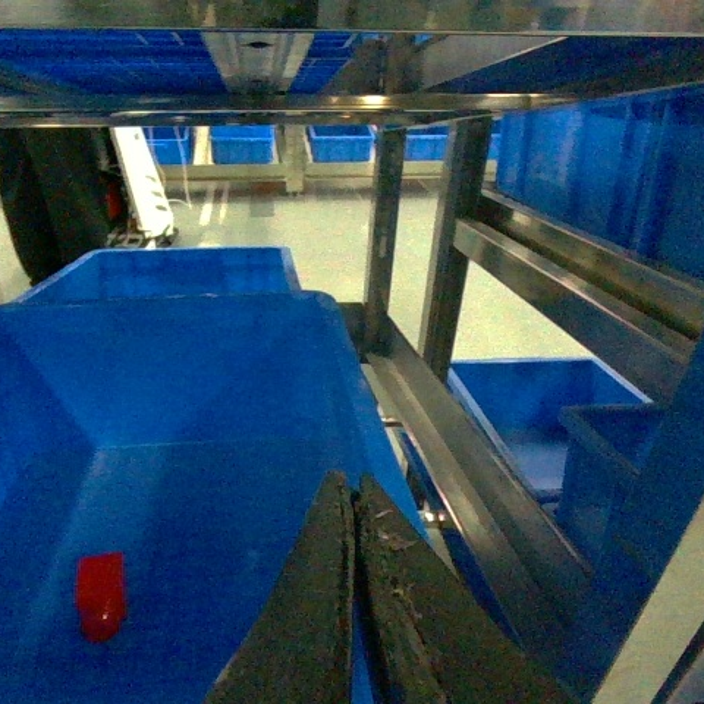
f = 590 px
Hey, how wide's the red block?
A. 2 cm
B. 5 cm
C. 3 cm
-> C
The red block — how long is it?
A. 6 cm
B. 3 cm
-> A
